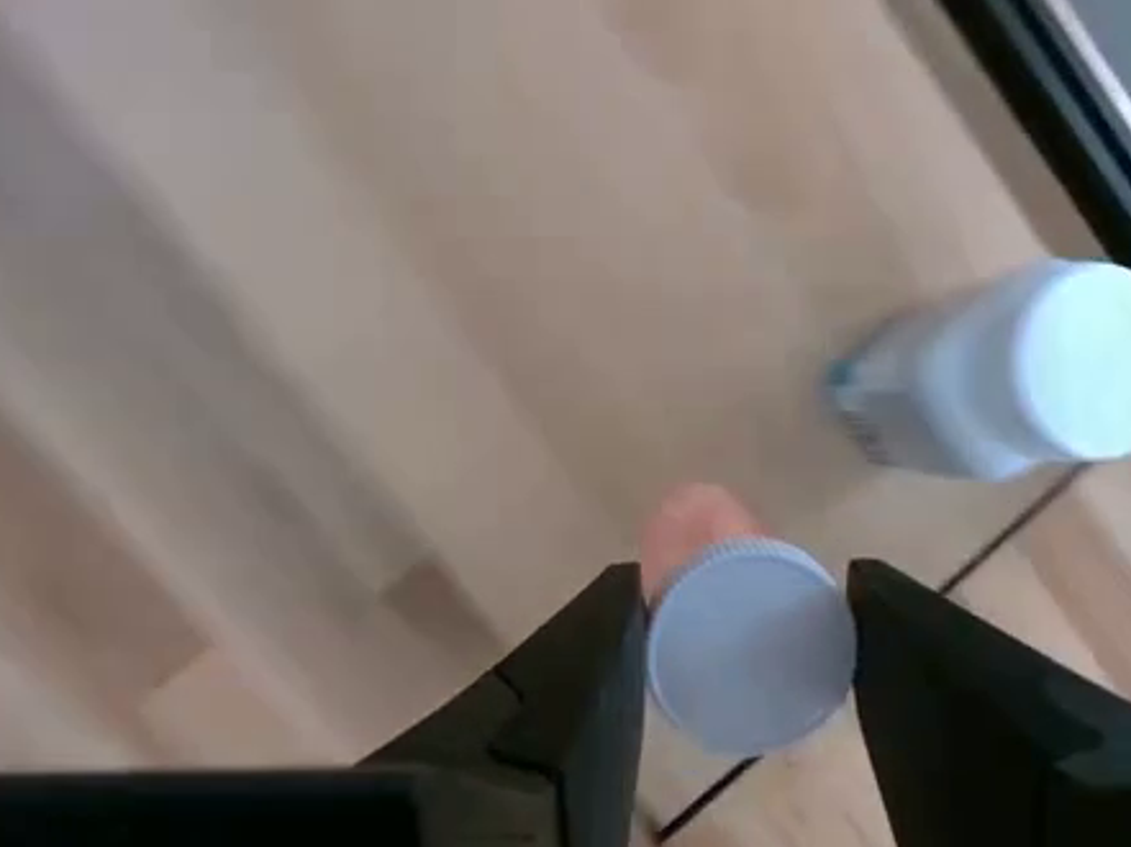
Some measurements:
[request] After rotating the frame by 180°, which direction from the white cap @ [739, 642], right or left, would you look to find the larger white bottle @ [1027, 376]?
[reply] left
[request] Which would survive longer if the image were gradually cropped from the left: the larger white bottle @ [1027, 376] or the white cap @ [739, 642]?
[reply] the larger white bottle
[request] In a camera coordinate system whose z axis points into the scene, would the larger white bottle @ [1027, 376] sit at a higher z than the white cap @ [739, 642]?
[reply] yes
